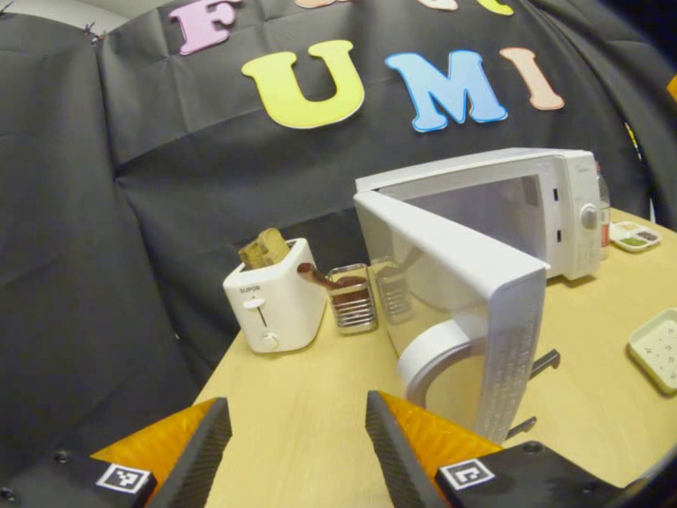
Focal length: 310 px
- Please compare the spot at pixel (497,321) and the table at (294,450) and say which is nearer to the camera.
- The spot at pixel (497,321)
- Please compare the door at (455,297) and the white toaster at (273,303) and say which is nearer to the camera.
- The door
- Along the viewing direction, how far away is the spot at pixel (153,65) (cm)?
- Around 71.7 centimetres
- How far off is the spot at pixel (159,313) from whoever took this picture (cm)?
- Around 76.7 centimetres
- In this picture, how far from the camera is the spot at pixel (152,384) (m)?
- Around 0.661 metres
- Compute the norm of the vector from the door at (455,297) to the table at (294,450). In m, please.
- Around 0.306 metres
